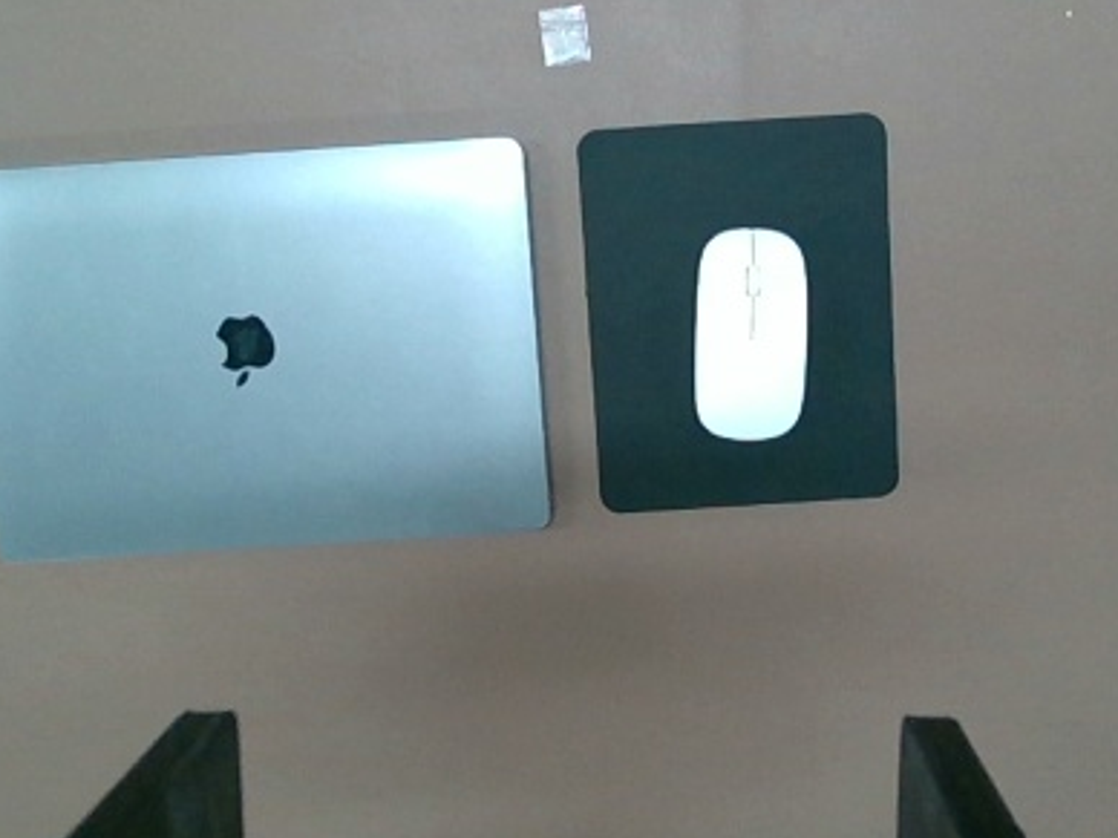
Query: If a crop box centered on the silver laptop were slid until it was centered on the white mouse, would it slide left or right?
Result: Right
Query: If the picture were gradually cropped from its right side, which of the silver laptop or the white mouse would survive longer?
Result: The silver laptop
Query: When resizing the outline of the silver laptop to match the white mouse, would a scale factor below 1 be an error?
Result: No
